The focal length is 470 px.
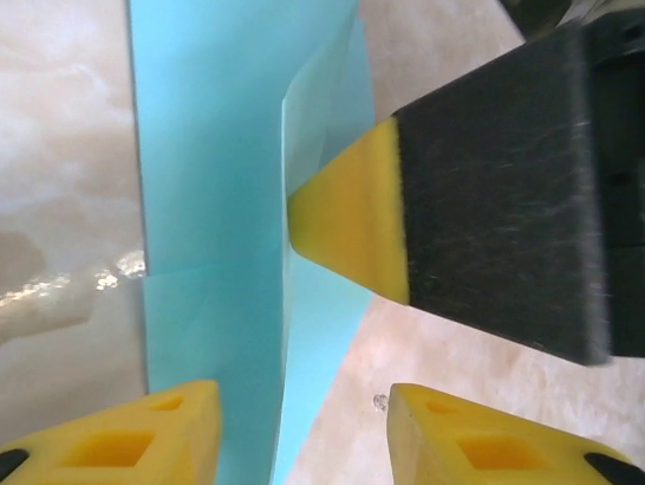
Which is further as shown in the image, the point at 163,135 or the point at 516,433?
the point at 163,135

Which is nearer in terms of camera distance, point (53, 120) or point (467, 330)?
point (53, 120)

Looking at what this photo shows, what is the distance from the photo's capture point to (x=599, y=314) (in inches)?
2.87

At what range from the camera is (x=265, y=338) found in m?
0.137

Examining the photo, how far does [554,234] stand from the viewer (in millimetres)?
73

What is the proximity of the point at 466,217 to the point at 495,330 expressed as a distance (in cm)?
1.9

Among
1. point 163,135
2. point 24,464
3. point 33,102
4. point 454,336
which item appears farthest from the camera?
point 454,336

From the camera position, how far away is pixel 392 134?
82mm

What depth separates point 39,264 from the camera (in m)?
0.100

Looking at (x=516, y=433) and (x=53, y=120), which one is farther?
(x=53, y=120)

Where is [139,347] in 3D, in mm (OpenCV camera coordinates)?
(-45, 26, 113)

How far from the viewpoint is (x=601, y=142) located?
0.079m

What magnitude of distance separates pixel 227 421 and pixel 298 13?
0.137 metres

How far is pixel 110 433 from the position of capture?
7.0 cm

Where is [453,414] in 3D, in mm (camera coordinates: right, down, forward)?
(21, 28, 78)

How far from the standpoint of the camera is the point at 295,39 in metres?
0.162

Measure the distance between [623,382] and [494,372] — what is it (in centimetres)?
16.9

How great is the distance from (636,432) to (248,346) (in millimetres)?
321

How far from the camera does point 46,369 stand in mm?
99

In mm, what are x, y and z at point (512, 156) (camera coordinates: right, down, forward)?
(30, -14, 75)

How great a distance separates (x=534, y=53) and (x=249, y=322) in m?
0.097

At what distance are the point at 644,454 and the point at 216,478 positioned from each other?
0.337 meters

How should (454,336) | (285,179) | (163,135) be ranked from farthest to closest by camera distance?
(454,336) → (285,179) → (163,135)
